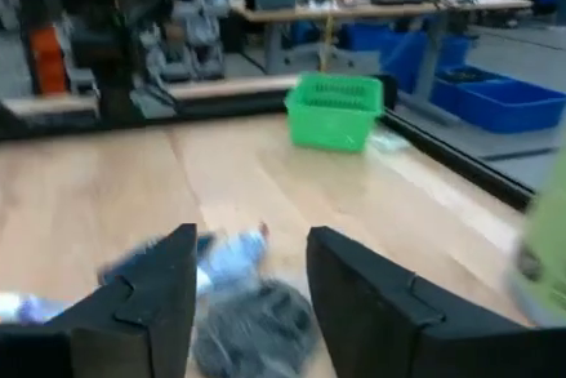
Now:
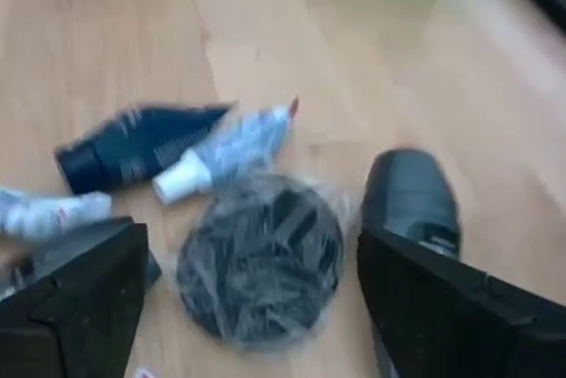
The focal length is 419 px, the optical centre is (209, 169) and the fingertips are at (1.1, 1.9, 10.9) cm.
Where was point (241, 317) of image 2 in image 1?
[243, 361]
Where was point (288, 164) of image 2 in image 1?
[267, 270]
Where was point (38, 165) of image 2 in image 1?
[83, 289]
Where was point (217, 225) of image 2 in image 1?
[220, 308]
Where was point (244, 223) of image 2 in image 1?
[238, 303]
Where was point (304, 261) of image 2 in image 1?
[284, 321]
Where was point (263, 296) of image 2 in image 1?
[258, 346]
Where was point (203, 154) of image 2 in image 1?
[203, 265]
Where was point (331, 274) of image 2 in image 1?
[308, 335]
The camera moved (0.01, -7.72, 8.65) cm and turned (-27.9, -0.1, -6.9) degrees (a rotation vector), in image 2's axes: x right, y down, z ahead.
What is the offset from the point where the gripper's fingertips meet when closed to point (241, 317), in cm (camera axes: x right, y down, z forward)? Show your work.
Match in image 1: (243, 361)
Lens distortion: small
Without the rotation = (243, 361) rotated by (27.9, 0.1, 6.9) degrees = (231, 148)
Shift in y = 148 - 317 = -169 px
Pixels from centre = 148 - 169 = -21 px
Depth = (focal length × move down - pixels from centre × move ahead) / shift = (419 × (-7.72) - (-21) × 8.65) / (-169) = (-3234.68 - (-181.65)) / (-169) = -3053.03 / (-169) = 18.1 cm
Right of the camera = (x - centre x) × depth / focal length = (241 - 209) × 18.1 / 419 = 1.4 cm
Down from the camera = (y - centre y) × depth / focal length = (317 - 169) × 18.1 / 419 = 6.4 cm
From the fingertips = (right, down, depth) - fingertips = (1.4, 6.4, 18.1) - (1.1, 1.9, 10.9) = (0.3, 4.5, 7.2) cm
Between the fingers? no
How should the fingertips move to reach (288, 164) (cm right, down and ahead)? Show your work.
Match in image 1: (267, 270)
Lens distortion: small
Without the rotation = (267, 270) rotated by (27.9, 0.1, 6.9) degrees = (268, 69)
Shift in y = 69 - 164 = -95 px
Pixels from centre = 69 - 169 = -100 px
Depth = (focal length × move down - pixels from centre × move ahead) / shift = (419 × (-7.72) - (-100) × 8.65) / (-95) = (-3234.68 - (-865)) / (-95) = -2369.68 / (-95) = 24.9 cm
Right of the camera = (x - centre x) × depth / focal length = (288 - 209) × 24.9 / 419 = 4.7 cm
Down from the camera = (y - centre y) × depth / focal length = (164 - 169) × 24.9 / 419 = -0.3 cm
From the fingertips = (right, down, depth) - fingertips = (4.7, -0.3, 24.9) - (1.1, 1.9, 10.9) = (3.6, -2.2, 14.0) cm
Between the fingers? no
